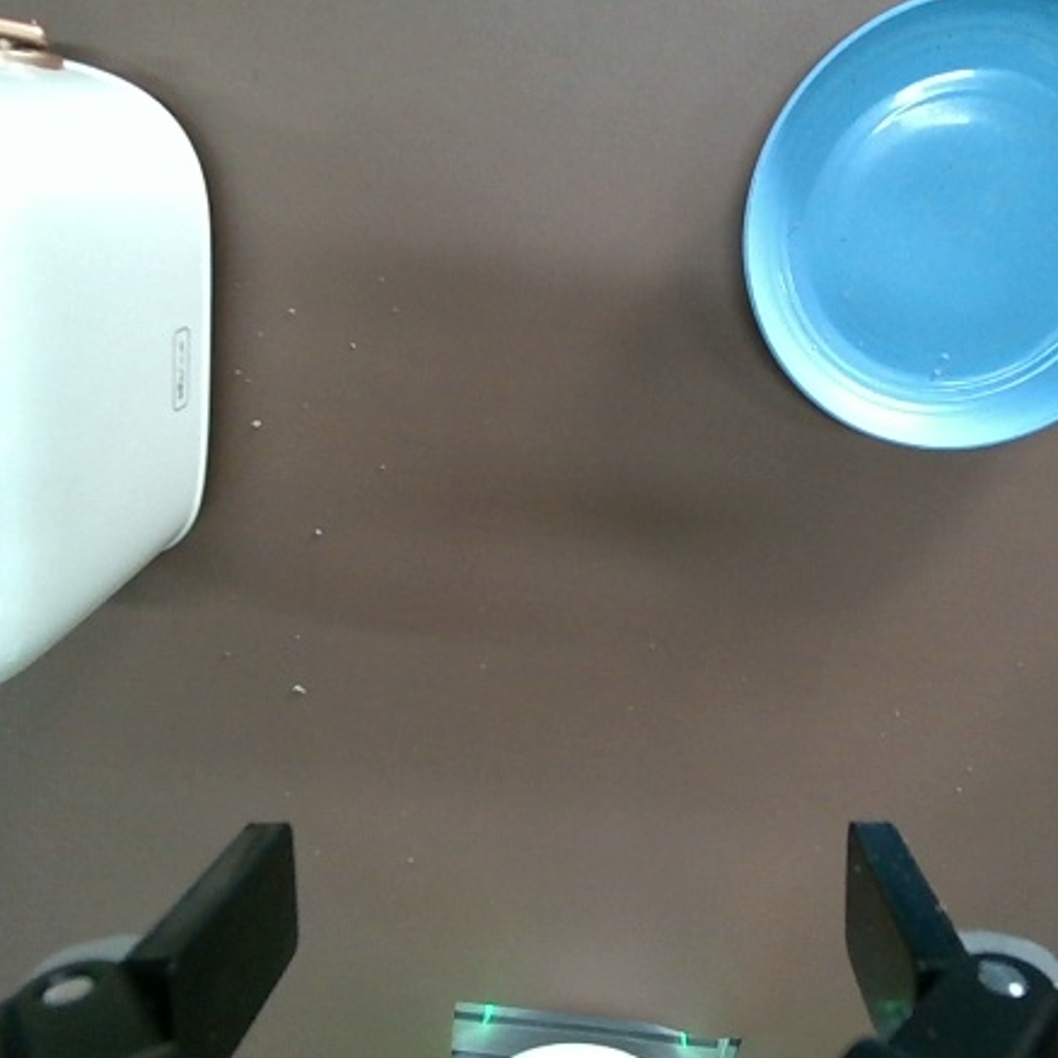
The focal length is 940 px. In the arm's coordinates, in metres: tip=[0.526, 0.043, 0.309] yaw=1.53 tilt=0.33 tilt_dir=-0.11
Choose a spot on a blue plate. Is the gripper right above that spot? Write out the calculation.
Blue plate: pixel (972, 216)
Spot straight below the gripper: (625, 352)
Offset right in the picture ≈ 0.159 m
Offset up in the picture ≈ 0.063 m
Picture right, in the arm's axes = (cos(yaw), sin(yaw)) = (cos(1.53), sin(1.53)) = (0.041, 0.999)
Picture up, in the arm's axes = (-sin(yaw), cos(yaw)) = (-0.999, 0.041)
Move = offset right × picture right + offset up × picture up = 0.159 × (0.041, 0.999) + 0.063 × (-0.999, 0.041) = (-0.056, 0.161) m
Goal = tip + move = (0.526, 0.043) + (-0.056, 0.161) = (0.470, 0.204) m
Distance to move = √((-0.056)² + 0.161²) = 0.170 m
Lined up (within 0.02 m)? 0.170 ≥ 0.02, so no
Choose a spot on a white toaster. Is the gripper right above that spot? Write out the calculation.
White toaster: pixel (25, 361)
Spot straight below the gripper: (625, 352)
Offset right in the picture ≈ -0.194 m
Offset up in the picture ≈ 0.041 m
Picture right, in the arm's axes = (cos(yaw), sin(yaw)) = (cos(1.53), sin(1.53)) = (0.041, 0.999)
Picture up, in the arm's axes = (-sin(yaw), cos(yaw)) = (-0.999, 0.041)
Move = offset right × picture right + offset up × picture up = -0.194 × (0.041, 0.999) + 0.041 × (-0.999, 0.041) = (-0.049, -0.192) m
Goal = tip + move = (0.526, 0.043) + (-0.049, -0.192) = (0.477, -0.149) m
Distance to move = √((-0.049)² + (-0.192)²) = 0.198 m
Lined up (within 0.02 m)? 0.198 ≥ 0.02, so no
